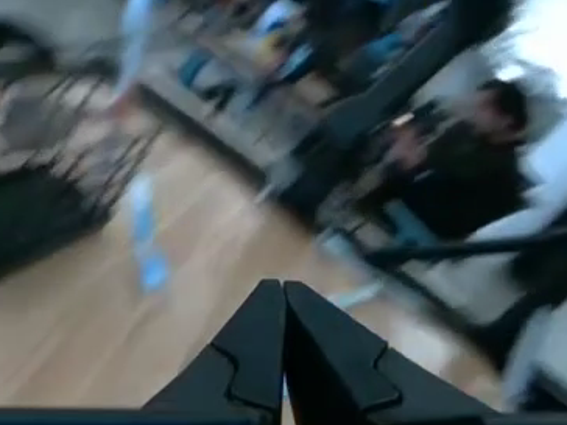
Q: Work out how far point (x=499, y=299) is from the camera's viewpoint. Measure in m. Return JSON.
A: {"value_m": 0.817}
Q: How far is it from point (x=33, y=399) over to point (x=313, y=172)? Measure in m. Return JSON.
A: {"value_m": 0.558}
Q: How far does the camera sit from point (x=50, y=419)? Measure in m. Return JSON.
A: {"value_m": 0.033}
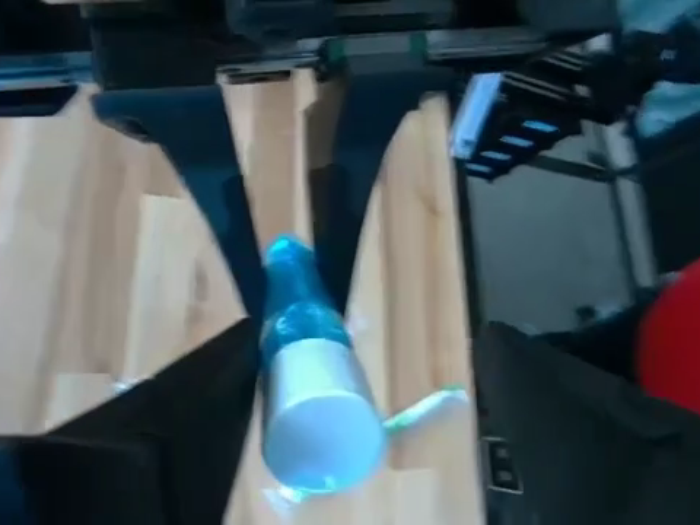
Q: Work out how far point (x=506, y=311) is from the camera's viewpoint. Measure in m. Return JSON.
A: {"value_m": 1.642}
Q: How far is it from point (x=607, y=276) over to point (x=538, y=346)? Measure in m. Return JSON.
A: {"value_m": 2.069}
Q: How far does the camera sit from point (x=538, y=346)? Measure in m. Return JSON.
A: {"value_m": 0.091}
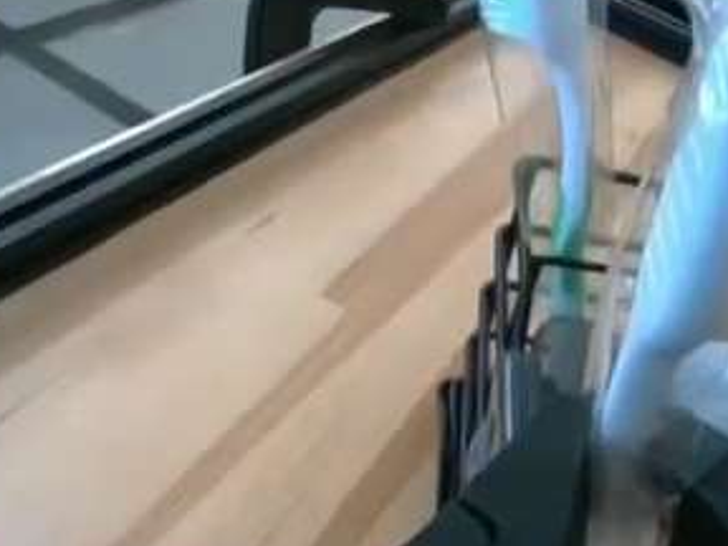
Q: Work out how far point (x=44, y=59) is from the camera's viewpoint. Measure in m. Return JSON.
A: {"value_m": 1.879}
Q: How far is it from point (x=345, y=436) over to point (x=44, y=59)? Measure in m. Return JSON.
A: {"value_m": 1.803}
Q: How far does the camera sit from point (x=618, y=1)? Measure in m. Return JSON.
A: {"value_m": 0.520}
